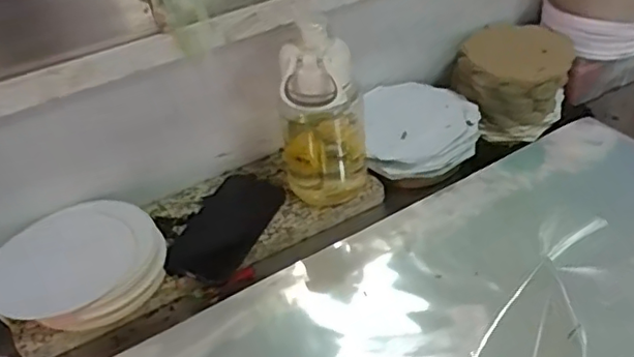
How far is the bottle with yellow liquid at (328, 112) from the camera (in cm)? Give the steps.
Endpoints: (313, 18), (328, 206)
Actual size ≈ 19.5 cm
Apparent size = sqrt((328 - 313)^2 + (206 - 18)^2) = 189 px
Focal length ≈ 610 px
Depth = focal length * actual size / apparent size = 610 * 19.5 / 189 = 62.9 cm
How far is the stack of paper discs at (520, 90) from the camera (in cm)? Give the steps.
Endpoints: (449, 80), (567, 80)
Actual size ≈ 14.9 cm
Apparent size = 567 - 449 = 118 px
Depth = focal length * actual size / apparent size = 610 * 14.9 / 118 = 77.0 cm
